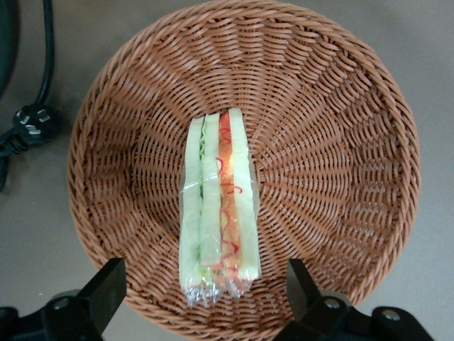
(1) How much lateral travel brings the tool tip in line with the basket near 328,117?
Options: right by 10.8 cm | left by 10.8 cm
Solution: right by 10.8 cm
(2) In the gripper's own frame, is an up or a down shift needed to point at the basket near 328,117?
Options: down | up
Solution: up
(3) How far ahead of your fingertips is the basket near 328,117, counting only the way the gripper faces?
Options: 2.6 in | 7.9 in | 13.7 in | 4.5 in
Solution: 4.5 in
